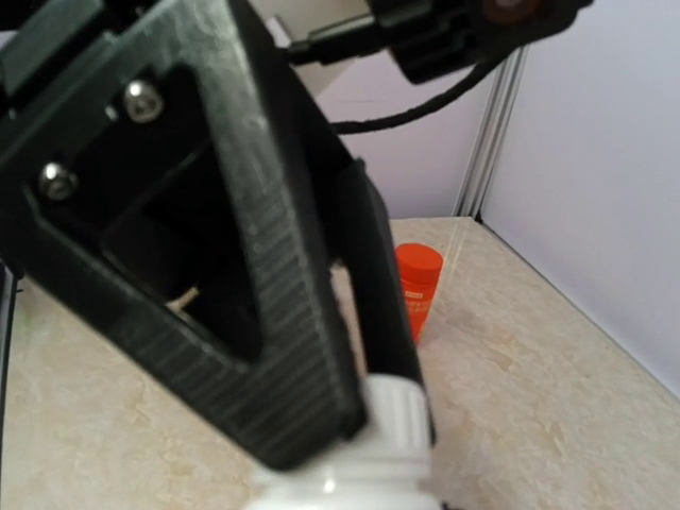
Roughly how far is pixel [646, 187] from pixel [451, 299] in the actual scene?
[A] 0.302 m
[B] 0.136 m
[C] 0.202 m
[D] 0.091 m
A
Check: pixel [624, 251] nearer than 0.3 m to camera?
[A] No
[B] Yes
A
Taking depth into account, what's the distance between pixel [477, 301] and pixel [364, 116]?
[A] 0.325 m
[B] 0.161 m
A
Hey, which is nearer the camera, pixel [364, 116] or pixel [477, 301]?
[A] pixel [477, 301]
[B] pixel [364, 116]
A
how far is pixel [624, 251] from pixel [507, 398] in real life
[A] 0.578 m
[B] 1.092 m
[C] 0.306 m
C
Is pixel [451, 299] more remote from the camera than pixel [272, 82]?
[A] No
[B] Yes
B
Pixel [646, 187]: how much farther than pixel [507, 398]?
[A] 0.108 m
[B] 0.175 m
A
